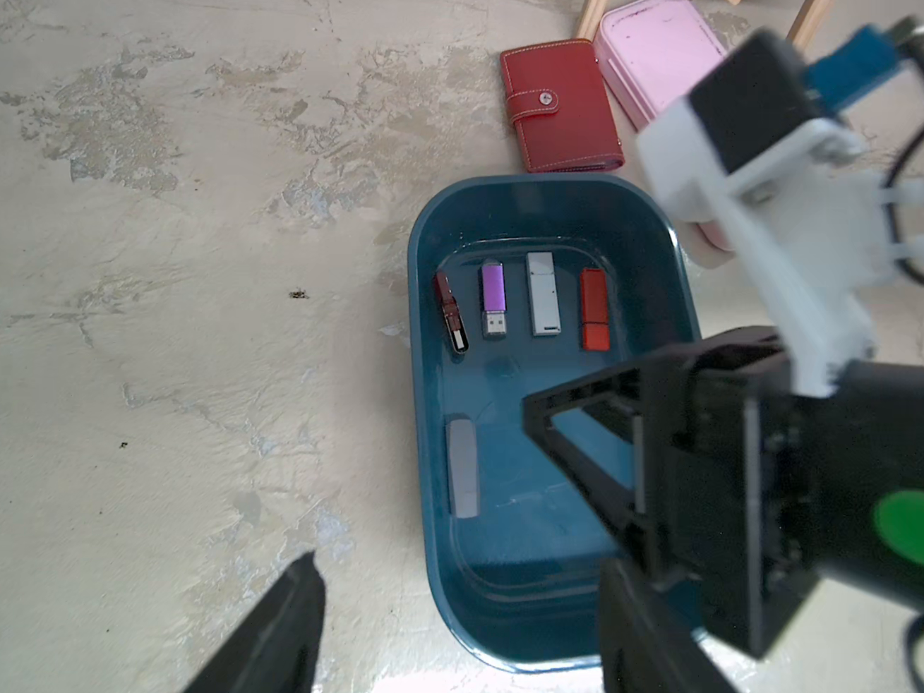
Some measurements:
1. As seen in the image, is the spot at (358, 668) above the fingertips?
No.
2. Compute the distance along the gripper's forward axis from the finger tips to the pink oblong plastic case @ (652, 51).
13.8 in.
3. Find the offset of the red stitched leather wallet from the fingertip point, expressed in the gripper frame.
Right: 2.6 in; up: 2.3 in; forward: 12.9 in.
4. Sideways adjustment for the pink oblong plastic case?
Right: 5.5 in.
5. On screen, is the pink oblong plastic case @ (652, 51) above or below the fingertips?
Above.
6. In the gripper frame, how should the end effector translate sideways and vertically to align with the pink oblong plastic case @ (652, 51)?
Right: 5.5 in; up: 3.7 in.
